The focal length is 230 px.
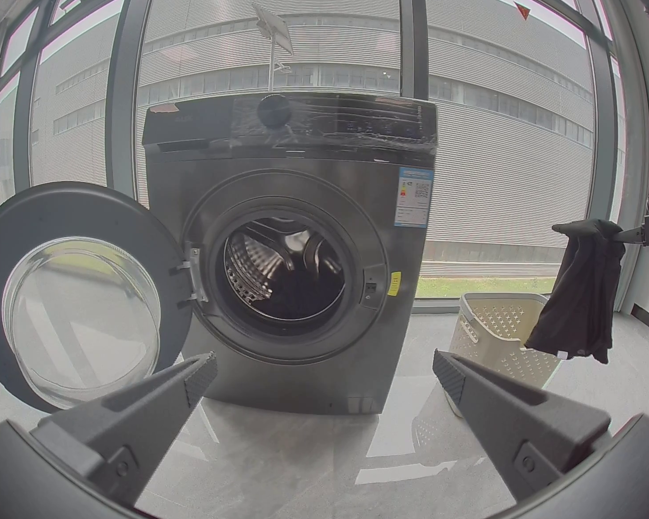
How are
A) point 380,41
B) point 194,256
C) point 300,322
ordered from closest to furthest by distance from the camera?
point 194,256, point 300,322, point 380,41

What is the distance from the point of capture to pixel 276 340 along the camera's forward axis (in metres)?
0.539

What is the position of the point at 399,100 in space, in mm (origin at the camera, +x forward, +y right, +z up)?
(345, 137, 283)

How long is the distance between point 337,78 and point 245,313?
1.028 metres

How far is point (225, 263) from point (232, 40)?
1125 mm

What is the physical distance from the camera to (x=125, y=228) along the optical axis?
0.318m

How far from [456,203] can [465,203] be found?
0.050 meters

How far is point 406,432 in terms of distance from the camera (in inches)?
23.33

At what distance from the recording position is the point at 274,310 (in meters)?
0.627

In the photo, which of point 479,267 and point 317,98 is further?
point 479,267

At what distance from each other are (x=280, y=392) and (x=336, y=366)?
195 mm

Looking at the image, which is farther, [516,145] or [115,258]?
[516,145]

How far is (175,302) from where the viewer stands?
1.400 ft

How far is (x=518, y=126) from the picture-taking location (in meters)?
0.845

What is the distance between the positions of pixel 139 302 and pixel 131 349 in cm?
12.8

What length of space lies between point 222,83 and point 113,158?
700 millimetres

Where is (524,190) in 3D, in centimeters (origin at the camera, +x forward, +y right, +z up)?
(97.7, 109.9, 35.6)

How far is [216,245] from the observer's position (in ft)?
1.491

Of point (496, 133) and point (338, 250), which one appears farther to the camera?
point (496, 133)

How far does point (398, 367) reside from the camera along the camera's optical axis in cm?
85.5

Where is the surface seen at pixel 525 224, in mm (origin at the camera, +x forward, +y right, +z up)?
(1053, 1155, 174)

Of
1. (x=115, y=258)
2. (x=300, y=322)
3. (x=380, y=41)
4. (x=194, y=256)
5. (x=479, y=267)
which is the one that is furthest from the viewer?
(x=479, y=267)

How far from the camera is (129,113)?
33.86 inches
